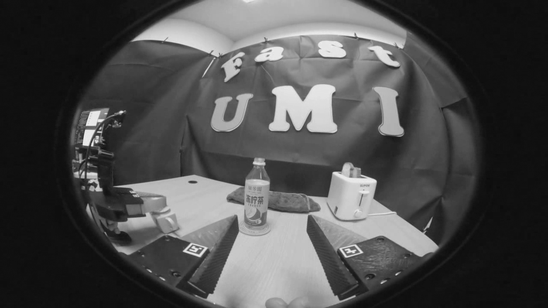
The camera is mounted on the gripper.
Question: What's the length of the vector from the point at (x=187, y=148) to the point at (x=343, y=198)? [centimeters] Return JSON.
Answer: {"value_cm": 113.0}

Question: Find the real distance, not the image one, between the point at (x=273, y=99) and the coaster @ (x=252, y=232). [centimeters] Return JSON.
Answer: {"value_cm": 74.7}

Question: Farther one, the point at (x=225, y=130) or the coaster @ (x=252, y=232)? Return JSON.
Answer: {"value": "point at (x=225, y=130)"}

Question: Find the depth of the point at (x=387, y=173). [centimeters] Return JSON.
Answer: {"value_cm": 49.4}

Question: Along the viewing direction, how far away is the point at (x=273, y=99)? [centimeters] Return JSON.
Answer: {"value_cm": 73.9}

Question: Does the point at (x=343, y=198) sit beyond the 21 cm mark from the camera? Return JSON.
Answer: {"value": true}

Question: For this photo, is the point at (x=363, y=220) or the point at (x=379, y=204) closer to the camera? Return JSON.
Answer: {"value": "point at (x=363, y=220)"}

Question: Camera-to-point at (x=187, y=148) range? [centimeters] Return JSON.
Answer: {"value_cm": 95.4}

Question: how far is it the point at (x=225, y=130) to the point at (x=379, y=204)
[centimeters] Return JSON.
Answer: {"value_cm": 101.6}

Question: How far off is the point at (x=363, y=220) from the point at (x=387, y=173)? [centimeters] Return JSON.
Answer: {"value_cm": 31.5}

